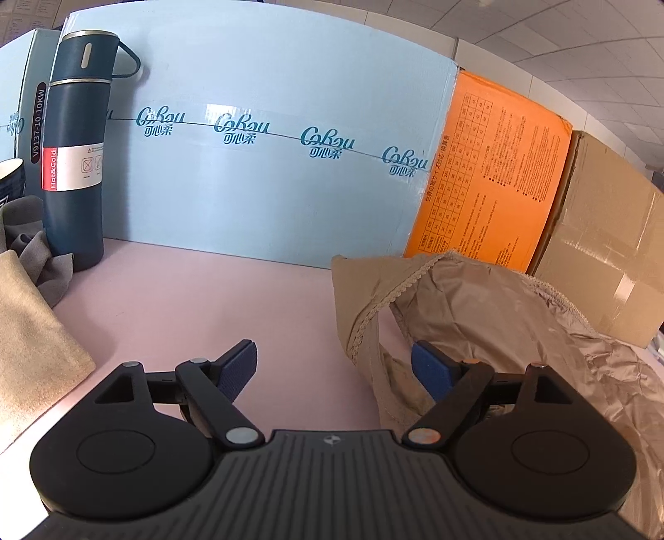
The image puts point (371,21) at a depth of 2.974 meters.
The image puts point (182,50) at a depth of 0.220 meters.
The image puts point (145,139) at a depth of 0.253 meters.
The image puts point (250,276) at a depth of 0.304 meters.
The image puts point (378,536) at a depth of 0.034 meters.
